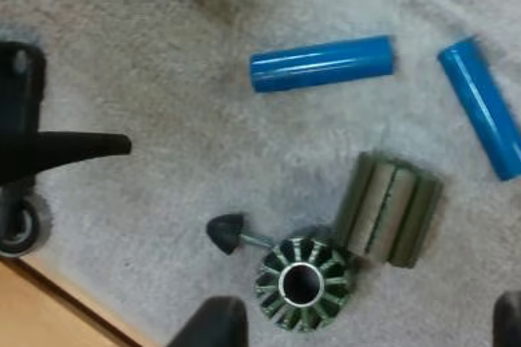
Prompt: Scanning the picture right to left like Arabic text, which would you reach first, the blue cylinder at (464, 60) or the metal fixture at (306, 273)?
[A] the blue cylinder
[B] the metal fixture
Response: [A]

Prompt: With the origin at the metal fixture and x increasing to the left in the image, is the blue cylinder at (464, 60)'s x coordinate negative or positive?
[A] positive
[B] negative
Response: [B]

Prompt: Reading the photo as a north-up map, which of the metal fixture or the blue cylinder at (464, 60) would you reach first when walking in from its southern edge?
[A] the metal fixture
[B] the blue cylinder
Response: [A]

